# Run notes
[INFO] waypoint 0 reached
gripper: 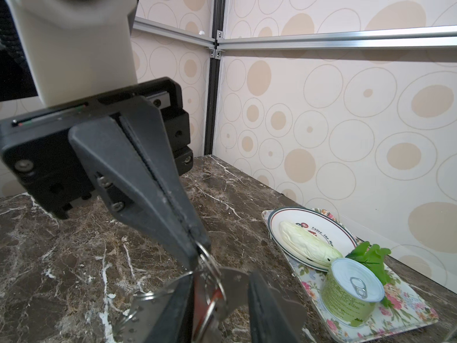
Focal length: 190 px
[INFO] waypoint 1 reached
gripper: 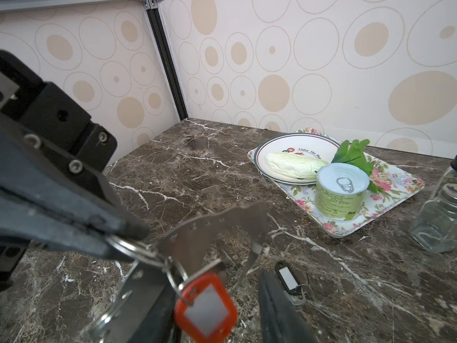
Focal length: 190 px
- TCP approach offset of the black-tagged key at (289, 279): 12.1 centimetres
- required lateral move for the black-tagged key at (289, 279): right
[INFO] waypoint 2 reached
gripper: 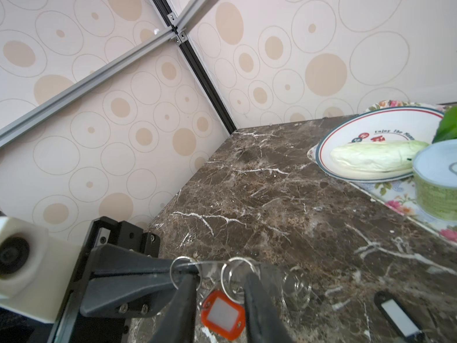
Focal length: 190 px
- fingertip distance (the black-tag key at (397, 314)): 23.8 centimetres
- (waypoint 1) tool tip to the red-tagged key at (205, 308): 2.2 centimetres
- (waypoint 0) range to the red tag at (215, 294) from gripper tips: 0.7 centimetres
